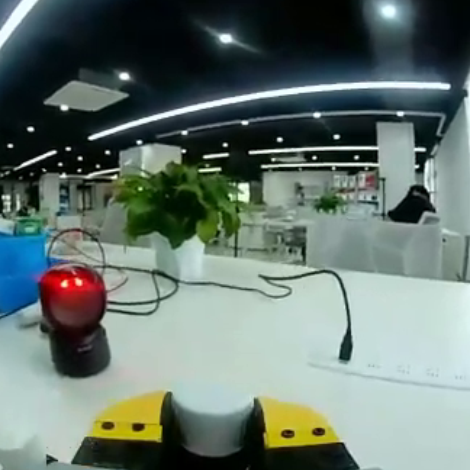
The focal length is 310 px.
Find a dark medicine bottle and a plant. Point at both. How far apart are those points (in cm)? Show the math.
Dark medicine bottle: pixel (203, 457), depth: about 8.3 cm
Plant: pixel (177, 202), depth: about 74.7 cm
Gap across the image: about 20.8 cm
Depth gap = 74.7 - 8.3 = 66.4 cm
Total distance = sqrt(gap across the image^2 + depth gap^2) = sqrt(20.8^2 + 66.4^2) = 69.6 cm
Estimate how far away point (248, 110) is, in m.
4.613
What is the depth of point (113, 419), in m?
0.080
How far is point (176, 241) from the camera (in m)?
0.782
